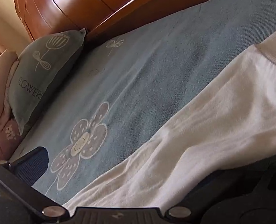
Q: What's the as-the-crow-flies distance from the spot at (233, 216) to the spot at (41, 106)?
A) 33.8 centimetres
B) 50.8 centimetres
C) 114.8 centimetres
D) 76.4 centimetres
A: D
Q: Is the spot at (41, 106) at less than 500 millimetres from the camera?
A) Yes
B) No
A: B
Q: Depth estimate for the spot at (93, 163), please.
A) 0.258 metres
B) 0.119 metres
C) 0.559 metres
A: A
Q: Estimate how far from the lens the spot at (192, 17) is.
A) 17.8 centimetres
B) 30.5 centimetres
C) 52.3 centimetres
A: B
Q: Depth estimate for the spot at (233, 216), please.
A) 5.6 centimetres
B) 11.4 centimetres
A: A
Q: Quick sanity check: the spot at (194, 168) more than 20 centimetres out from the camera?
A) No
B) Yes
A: A
